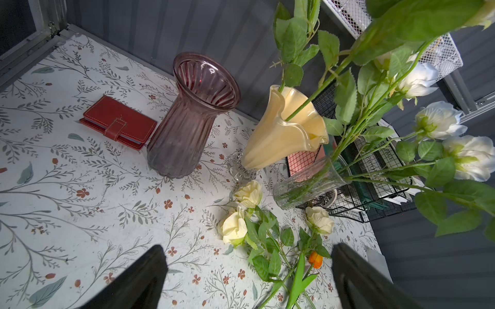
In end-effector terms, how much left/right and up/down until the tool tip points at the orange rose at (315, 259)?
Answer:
right 0.172 m; down 0.329 m
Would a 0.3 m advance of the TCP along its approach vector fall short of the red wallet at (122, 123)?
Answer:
no
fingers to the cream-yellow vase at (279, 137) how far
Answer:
0.247 m
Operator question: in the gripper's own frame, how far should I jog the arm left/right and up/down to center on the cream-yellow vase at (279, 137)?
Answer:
right 0.060 m; down 0.032 m
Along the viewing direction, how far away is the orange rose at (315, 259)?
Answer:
0.436 m
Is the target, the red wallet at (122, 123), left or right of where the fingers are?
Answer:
left
